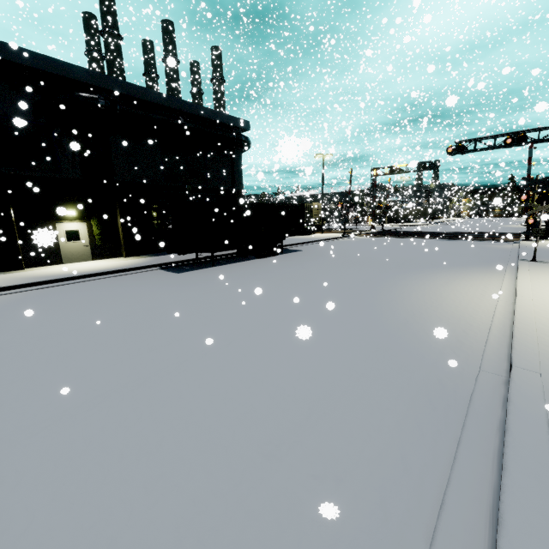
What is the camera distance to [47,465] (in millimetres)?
3143

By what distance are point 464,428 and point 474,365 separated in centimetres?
198

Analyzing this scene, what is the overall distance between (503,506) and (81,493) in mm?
3964

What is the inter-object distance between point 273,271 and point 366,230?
3044cm

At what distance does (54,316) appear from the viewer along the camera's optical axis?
8.17 meters

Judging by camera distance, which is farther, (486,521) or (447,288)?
(447,288)

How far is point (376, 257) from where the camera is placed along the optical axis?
17438 mm

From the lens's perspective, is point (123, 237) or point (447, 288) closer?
point (447, 288)

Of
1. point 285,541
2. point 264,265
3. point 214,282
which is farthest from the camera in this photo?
point 264,265

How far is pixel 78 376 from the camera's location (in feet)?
16.2

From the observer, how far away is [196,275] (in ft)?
43.8

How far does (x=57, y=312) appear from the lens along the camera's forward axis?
8477mm

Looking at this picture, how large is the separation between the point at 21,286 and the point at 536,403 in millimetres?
15906

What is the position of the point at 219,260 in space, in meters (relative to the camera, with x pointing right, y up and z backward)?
(-3.62, 0.93, -17.98)

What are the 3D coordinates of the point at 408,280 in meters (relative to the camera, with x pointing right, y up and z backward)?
(5.60, -0.23, -11.45)

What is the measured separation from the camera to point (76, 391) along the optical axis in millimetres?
4496

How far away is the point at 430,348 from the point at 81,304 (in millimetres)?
10319

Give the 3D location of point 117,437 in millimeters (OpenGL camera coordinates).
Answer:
(-2020, -2098, -3523)

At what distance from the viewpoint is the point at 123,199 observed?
1781cm

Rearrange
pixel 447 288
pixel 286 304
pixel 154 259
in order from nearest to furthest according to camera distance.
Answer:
pixel 286 304, pixel 447 288, pixel 154 259

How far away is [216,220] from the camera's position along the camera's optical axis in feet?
50.5

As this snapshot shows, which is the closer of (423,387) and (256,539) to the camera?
(256,539)

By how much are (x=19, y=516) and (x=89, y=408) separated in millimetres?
1541
